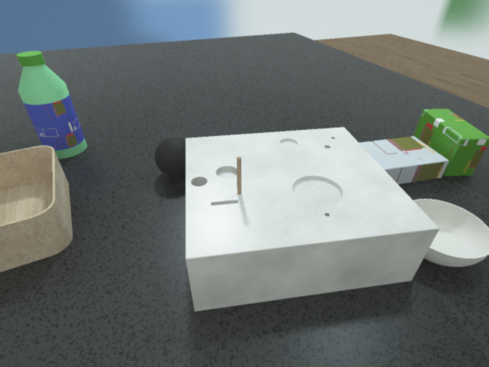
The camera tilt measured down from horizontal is 37 deg.
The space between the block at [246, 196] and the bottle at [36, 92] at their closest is 209 millimetres.
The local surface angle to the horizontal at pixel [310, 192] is 0 deg.
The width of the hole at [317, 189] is 49 millimetres.
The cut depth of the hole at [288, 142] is 3 millimetres.
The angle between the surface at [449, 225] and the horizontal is 49 deg.
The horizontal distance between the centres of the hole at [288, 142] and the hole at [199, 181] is 130 millimetres.
